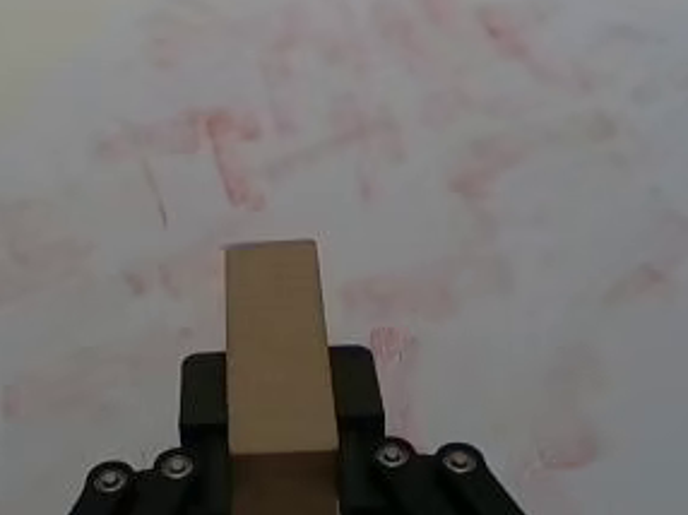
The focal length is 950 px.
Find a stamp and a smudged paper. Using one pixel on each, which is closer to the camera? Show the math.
Stamp: pixel (277, 364), depth ~ 16.4 cm
Smudged paper: pixel (301, 111), depth ~ 27.3 cm
Depths: 16.4 < 27.3
Closer: stamp
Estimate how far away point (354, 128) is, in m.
0.27
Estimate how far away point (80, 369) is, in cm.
21.1
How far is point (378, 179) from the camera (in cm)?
25.3
